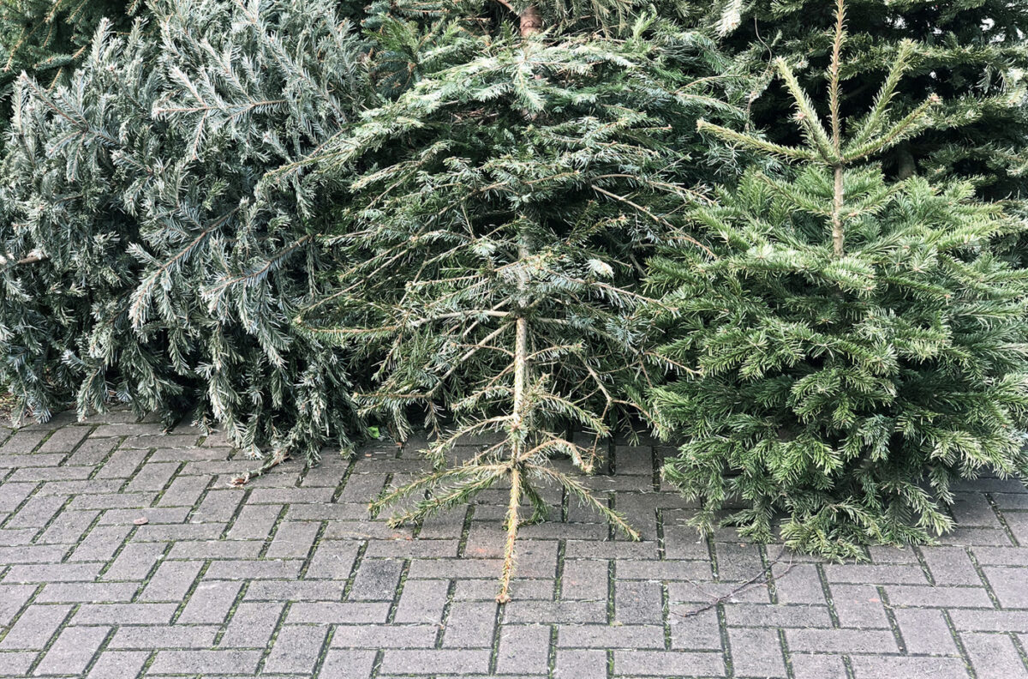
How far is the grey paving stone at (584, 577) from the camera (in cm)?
297.1
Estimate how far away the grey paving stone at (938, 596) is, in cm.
284.4
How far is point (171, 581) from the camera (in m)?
3.047
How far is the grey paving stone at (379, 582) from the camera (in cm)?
300.2
